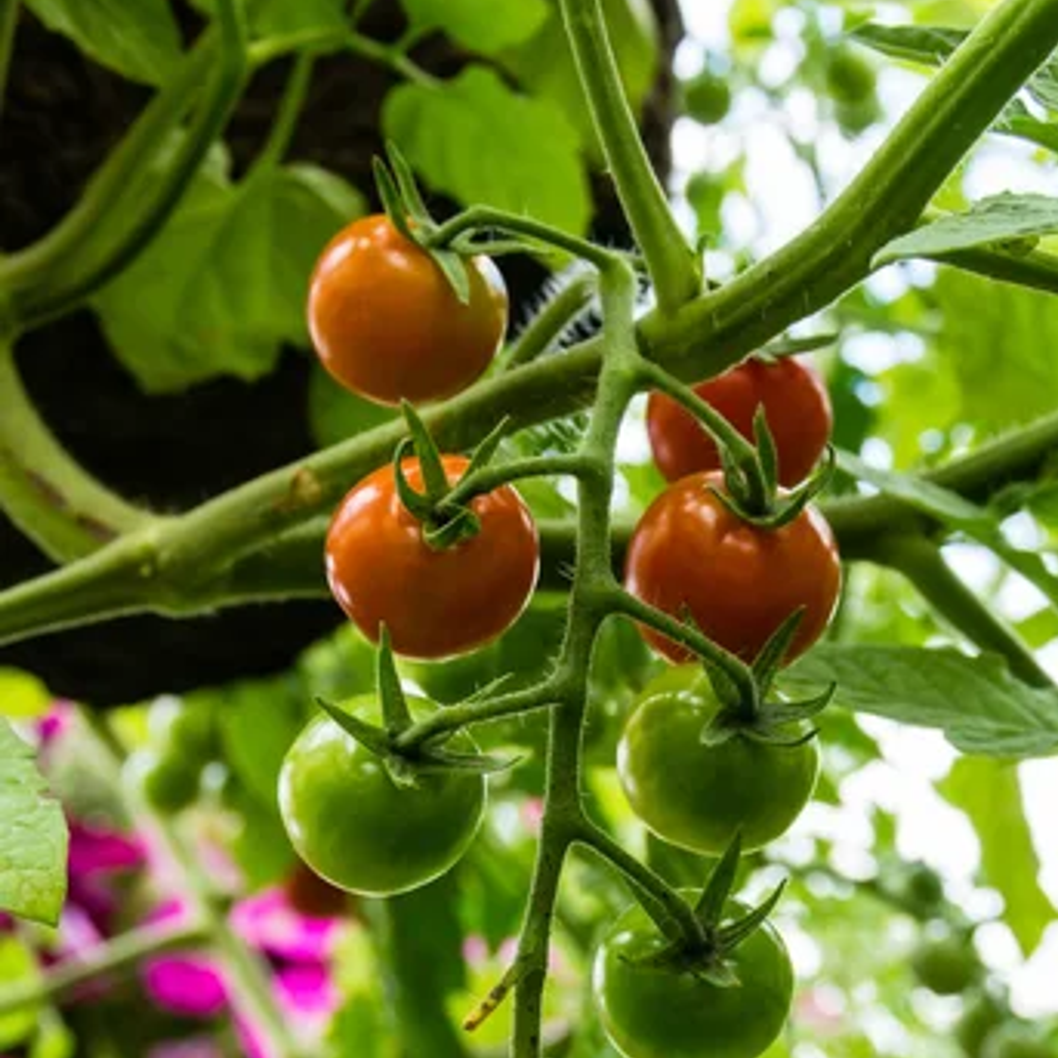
> What is the distance between the camera and the red ripe tomato near (732,572), in inches?
15.2
> Of the green unripe tomato near (374,806) and the green leaf near (948,698), which lies nearer to the camera?
green unripe tomato
> camera to the tomato calyx near (402,732) distance pls
Use inches.
13.9
> Estimate how far from the lens the point at (704,507) is. Use inches.
15.4
> Which is farther from the spot the photo was taken from, the point at (128,368) or the point at (414,572)?
point at (128,368)
> The point at (929,550): less than 15 inches from camera?
nope
